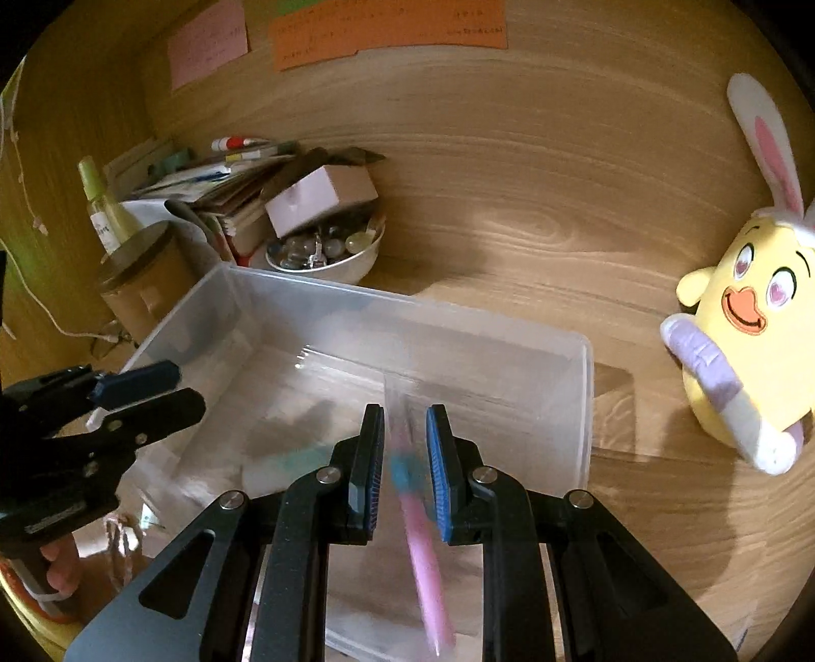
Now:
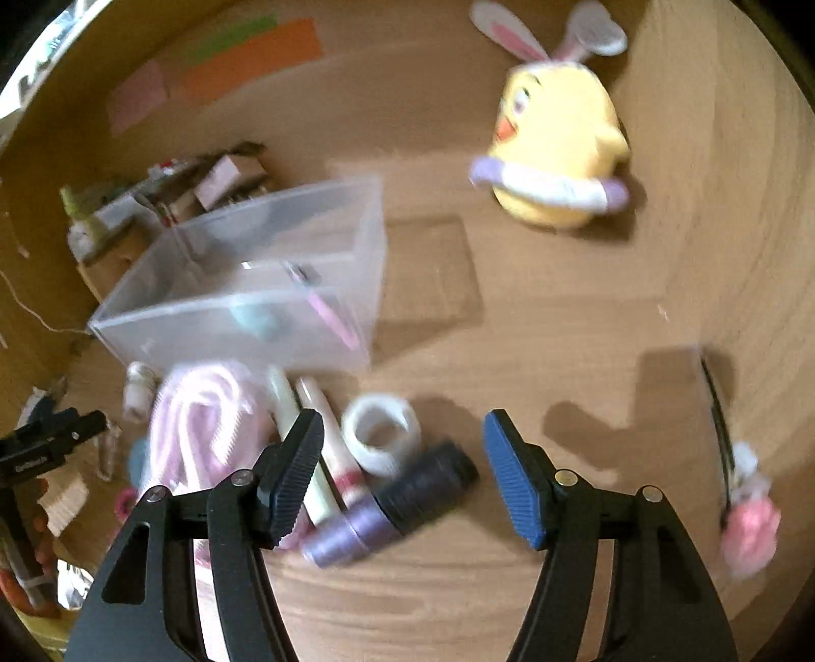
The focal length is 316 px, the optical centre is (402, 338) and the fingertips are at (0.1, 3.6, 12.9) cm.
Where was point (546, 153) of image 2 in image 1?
[776, 381]
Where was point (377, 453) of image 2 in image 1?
out of view
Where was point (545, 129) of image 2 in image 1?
[788, 348]
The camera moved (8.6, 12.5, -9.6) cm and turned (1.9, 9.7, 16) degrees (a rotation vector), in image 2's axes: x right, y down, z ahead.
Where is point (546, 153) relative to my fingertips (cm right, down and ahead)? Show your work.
Same point in image 1: (776, 381)
Lens distortion: too large to triangulate
Estimated depth ~ 21.1 cm
Right of the camera ~ 12.1 cm
Down from the camera ~ -15.6 cm
Offset = (right, down, depth) - fingertips = (12.1, -15.6, 21.1) - (0.1, 3.6, 12.9) = (12.0, -19.2, 8.2) cm
Would closing now pinch that exact spot? no
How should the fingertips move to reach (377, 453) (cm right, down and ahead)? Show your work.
Same point in image 1: out of view, so can't triangulate
Estimated depth ~ 14.0 cm
Right of the camera ~ -1.2 cm
Down from the camera ~ 5.4 cm
Offset = (right, down, depth) - fingertips = (-1.2, 5.4, 14.0) - (0.1, 3.6, 12.9) = (-1.3, 1.8, 1.1) cm
Would closing now pinch that exact spot? no
